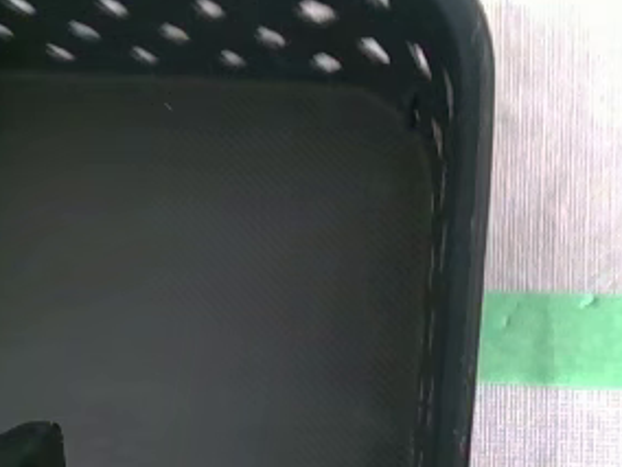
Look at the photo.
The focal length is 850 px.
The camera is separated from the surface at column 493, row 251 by 0.175 metres.
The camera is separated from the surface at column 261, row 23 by 0.160 metres.
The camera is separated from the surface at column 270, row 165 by 0.182 metres.
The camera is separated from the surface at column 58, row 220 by 0.186 metres.
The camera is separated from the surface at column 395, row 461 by 0.168 metres.
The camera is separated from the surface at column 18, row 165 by 0.190 metres.
